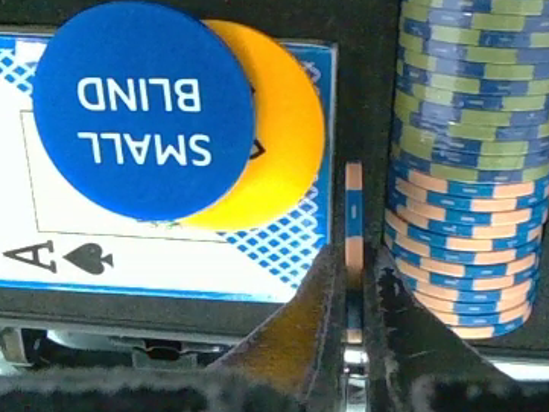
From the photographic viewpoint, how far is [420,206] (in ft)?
0.48

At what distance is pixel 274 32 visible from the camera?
14.9cm

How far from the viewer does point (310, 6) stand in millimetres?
145

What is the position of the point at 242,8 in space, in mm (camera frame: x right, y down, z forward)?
(-7, -45, 148)

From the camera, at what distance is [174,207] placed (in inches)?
6.01

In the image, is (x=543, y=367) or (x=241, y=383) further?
(x=543, y=367)

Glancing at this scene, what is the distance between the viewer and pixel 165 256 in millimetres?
167

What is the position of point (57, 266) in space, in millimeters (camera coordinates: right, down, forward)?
(-54, 15, 173)

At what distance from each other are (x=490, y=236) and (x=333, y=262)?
0.04 metres

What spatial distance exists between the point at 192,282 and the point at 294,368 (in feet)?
0.30

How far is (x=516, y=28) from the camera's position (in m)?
0.12

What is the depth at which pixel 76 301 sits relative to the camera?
187 mm

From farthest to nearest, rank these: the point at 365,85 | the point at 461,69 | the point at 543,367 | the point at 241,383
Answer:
1. the point at 543,367
2. the point at 365,85
3. the point at 461,69
4. the point at 241,383

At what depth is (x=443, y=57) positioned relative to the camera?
13.1 cm

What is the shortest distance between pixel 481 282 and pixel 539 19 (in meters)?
0.06

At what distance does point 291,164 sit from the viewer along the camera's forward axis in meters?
0.15

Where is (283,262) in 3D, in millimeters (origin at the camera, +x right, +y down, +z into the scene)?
(3, 14, 162)

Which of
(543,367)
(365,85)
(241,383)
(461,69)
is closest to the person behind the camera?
(241,383)

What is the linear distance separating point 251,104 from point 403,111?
0.03 metres

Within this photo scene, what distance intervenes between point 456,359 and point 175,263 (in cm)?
9.8

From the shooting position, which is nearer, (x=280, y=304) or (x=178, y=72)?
(x=178, y=72)

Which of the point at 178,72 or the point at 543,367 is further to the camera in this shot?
the point at 543,367

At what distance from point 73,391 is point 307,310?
69 mm
